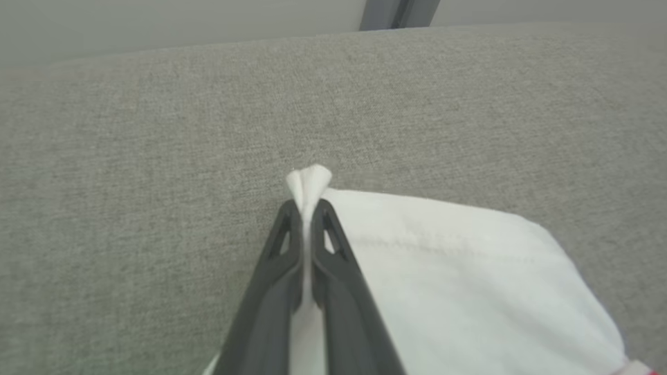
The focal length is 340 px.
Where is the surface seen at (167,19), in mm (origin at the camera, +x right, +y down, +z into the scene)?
(-215, -219, 422)

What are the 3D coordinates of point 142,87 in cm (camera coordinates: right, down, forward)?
(-9.1, -4.8, 15.5)

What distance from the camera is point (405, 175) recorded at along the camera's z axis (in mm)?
143

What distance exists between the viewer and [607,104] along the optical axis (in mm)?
182

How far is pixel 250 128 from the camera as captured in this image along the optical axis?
14.8 centimetres

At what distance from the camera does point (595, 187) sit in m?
0.151

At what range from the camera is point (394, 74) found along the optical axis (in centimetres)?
17.6

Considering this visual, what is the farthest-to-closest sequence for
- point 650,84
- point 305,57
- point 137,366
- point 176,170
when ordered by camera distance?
1. point 650,84
2. point 305,57
3. point 176,170
4. point 137,366

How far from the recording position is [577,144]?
0.163 metres

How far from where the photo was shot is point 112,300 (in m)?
0.106

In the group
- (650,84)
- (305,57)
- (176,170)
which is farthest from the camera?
(650,84)

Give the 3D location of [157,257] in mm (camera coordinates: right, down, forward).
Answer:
(-61, 24, 115)

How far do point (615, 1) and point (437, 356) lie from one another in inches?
27.62

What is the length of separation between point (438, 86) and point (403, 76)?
1.8cm

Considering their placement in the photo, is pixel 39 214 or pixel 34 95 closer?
pixel 39 214

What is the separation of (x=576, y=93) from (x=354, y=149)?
0.130 metres

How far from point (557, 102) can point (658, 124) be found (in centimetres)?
5.6

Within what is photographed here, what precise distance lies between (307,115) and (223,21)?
36.8 cm

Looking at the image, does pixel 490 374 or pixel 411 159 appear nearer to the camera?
pixel 490 374

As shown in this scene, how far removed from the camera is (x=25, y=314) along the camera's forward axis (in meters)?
0.100

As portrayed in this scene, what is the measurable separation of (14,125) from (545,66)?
26.7 cm

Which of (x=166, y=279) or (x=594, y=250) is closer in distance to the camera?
(x=166, y=279)

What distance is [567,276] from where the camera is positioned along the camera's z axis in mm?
125
